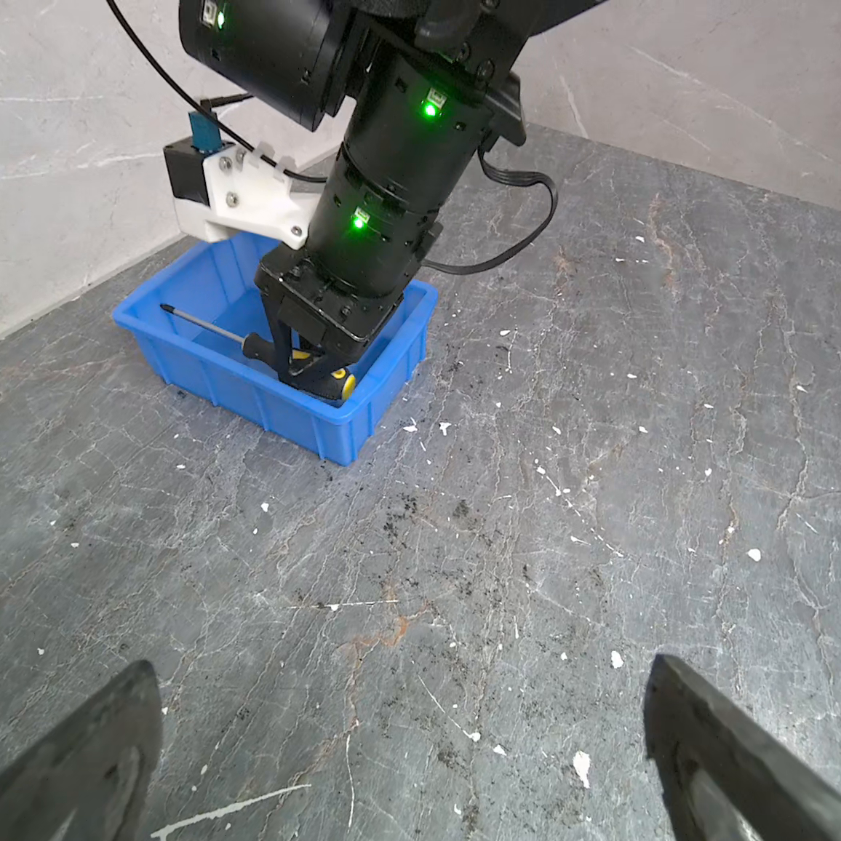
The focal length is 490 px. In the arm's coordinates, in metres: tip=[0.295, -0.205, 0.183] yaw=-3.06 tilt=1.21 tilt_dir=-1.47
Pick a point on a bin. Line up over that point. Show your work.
Bin: pixel (236, 393)
Where the gripper would land: (420, 816)
Error right in the picture ≈ -0.121 m
Error up in the picture ≈ 0.219 m
Picture right, in the arm's axes = (cos(yaw), sin(yaw)) = (cos(-3.06), sin(-3.06)) = (-0.997, -0.082)
Picture up, in the arm's axes = (-sin(yaw), cos(yaw)) = (0.082, -0.997)
Move = error right × picture right + error up × picture up = -0.121 × (-0.997, -0.082) + 0.219 × (0.082, -0.997) = (0.139, -0.208) m
New position = tip + move = (0.295, -0.205) + (0.139, -0.208) = (0.434, -0.413) m
Distance to move = √(0.139² + (-0.208)²) = 0.250 m
Lined up to begin with (within 0.02 m)? 0.250 ≥ 0.02, so no
